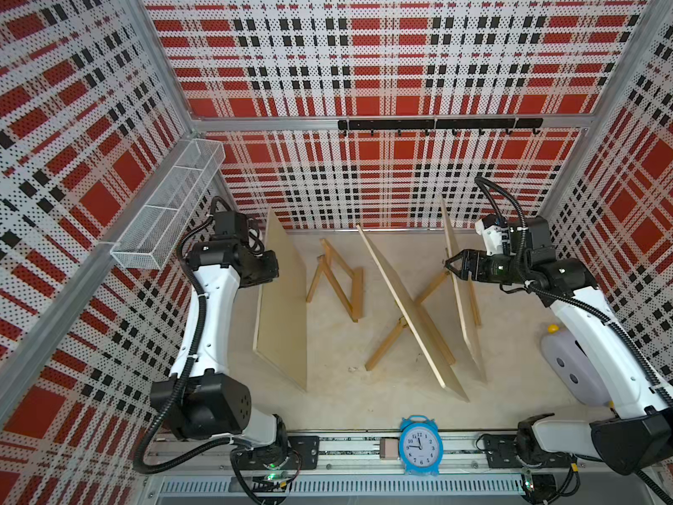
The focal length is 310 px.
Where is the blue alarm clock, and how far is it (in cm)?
(421, 438), 75.0 cm
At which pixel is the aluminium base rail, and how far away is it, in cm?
(323, 464), 73.8 cm
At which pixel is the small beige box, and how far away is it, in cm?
(388, 447), 74.8 cm
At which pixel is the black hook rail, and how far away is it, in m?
(511, 124), 0.909 m
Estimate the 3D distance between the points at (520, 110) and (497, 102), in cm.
8.3
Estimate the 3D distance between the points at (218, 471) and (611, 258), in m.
1.164
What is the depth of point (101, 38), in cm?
64.0
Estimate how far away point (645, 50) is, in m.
0.760
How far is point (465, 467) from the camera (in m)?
0.738
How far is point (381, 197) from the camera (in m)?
1.171
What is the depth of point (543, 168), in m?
1.067
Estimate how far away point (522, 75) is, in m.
0.830
